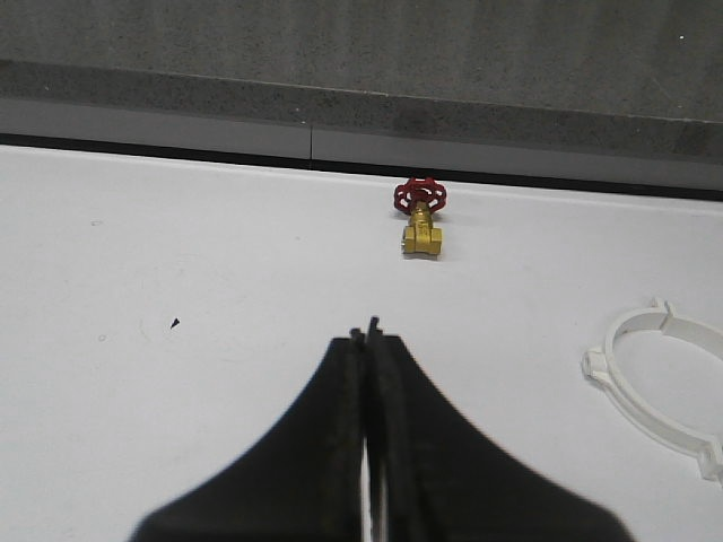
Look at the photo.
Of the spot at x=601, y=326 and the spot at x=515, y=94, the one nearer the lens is the spot at x=601, y=326.
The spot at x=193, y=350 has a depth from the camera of forty-one centimetres.
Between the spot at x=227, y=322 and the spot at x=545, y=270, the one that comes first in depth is the spot at x=227, y=322.
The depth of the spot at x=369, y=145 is fifty-nine centimetres.
